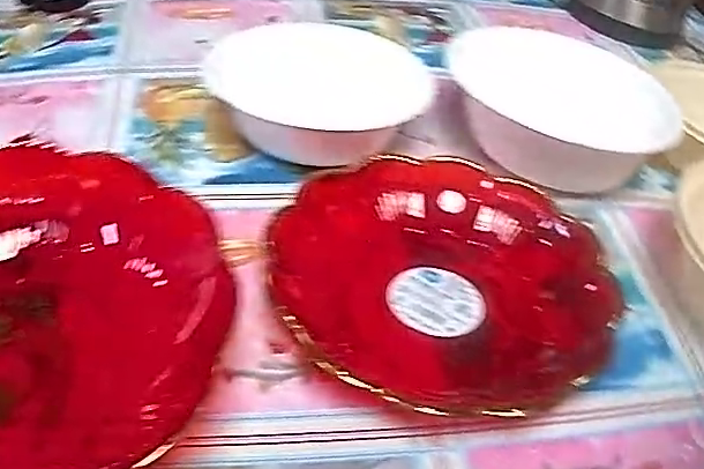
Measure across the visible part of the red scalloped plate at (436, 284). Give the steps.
Physical size ~ 16.1 cm
Edge pixels: (271, 223), (611, 346)
Size in pixels = sqrt((611 - 271)**2 + (346 - 223)**2) = 362 px
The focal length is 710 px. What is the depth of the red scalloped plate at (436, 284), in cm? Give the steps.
Distance from the camera = focal length * physical size / size in pixels = 710 * 16.1 / 362 = 31.6 cm
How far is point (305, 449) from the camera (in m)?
0.27
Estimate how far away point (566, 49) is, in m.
0.43
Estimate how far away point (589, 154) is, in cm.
34.2
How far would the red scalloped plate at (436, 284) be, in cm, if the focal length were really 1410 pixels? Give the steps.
Distance from the camera = focal length * physical size / size in pixels = 1410 * 16.1 / 362 = 62.7 cm
